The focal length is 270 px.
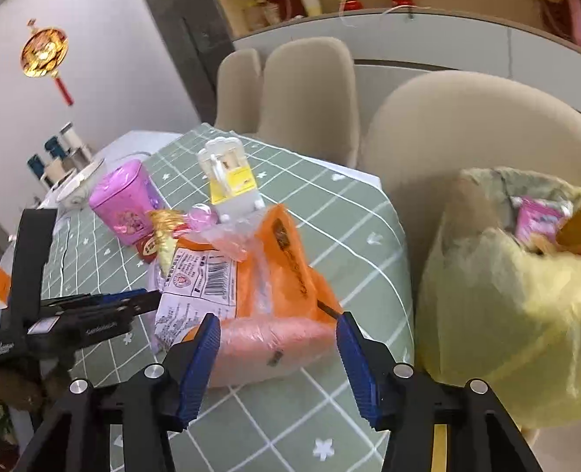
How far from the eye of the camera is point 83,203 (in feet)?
1.705

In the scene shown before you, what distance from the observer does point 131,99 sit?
158.1 cm

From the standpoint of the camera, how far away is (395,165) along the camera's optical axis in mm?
295

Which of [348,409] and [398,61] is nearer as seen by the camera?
[348,409]

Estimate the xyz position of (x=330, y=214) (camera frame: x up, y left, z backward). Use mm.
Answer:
(23, -41, -276)

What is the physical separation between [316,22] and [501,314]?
109.0 cm

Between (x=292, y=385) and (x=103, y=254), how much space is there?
35.5 cm

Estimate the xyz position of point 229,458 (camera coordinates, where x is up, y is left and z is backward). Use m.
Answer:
(-0.151, 0.040, -0.133)

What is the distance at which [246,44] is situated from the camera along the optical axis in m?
1.096

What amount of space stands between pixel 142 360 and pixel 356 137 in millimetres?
798

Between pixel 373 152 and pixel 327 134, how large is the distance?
61.6 centimetres

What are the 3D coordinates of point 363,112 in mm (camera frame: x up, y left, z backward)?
(495, -293, -973)

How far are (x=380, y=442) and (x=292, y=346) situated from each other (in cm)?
9.1

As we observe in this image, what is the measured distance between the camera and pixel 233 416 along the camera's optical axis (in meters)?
0.156

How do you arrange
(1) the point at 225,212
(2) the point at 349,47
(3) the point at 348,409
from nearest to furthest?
(3) the point at 348,409
(1) the point at 225,212
(2) the point at 349,47

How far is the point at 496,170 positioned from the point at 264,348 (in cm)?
29.3

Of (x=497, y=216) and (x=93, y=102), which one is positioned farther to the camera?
(x=93, y=102)

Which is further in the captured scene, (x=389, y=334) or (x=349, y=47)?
(x=349, y=47)

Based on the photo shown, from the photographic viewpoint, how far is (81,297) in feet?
0.657

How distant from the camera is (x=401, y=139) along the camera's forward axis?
0.280m

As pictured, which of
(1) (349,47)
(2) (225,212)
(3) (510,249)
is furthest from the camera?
(1) (349,47)

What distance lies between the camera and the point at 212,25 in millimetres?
1136

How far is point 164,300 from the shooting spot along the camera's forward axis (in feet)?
0.617
